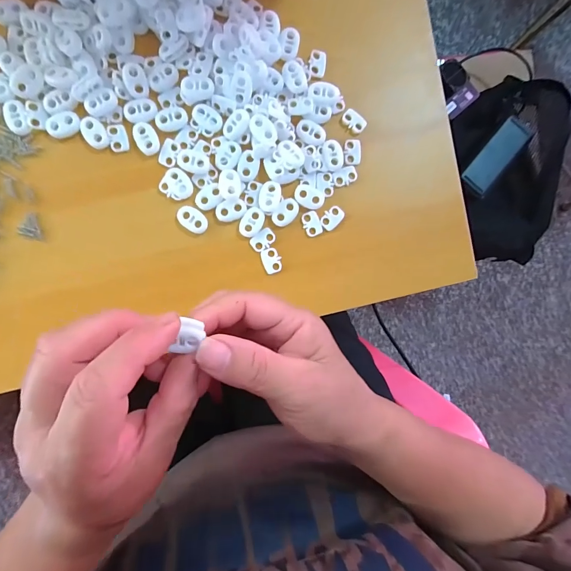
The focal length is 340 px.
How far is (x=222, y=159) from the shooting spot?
0.24 meters

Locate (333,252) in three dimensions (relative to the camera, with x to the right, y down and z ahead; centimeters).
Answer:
(3.7, -2.5, 26.1)

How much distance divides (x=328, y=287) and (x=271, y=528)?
7.07 inches

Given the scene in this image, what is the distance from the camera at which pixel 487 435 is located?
2.954ft

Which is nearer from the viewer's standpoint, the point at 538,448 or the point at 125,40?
the point at 125,40

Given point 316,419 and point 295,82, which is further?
point 295,82

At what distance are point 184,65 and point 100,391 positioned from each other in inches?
8.77

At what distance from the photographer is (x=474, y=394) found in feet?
2.85

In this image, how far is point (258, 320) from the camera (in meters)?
0.18

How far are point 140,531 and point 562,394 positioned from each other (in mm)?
1037

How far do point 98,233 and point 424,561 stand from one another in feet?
0.96

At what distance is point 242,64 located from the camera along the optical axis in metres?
0.23

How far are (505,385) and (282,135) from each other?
0.91 m

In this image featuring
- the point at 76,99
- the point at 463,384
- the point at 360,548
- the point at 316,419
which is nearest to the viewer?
the point at 316,419

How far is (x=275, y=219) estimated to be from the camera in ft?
0.82

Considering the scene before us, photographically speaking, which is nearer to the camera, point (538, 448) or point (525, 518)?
point (525, 518)

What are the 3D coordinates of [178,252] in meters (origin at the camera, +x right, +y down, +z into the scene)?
(-0.078, -0.024, 0.249)

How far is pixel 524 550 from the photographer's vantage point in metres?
0.22

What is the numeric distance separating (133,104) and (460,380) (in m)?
0.90

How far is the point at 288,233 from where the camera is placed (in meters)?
0.26

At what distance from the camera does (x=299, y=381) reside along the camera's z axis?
0.17 m

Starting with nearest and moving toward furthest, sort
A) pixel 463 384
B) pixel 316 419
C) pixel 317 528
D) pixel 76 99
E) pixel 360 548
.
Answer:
pixel 316 419, pixel 360 548, pixel 76 99, pixel 317 528, pixel 463 384

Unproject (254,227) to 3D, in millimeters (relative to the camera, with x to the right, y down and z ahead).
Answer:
(-22, -42, 249)
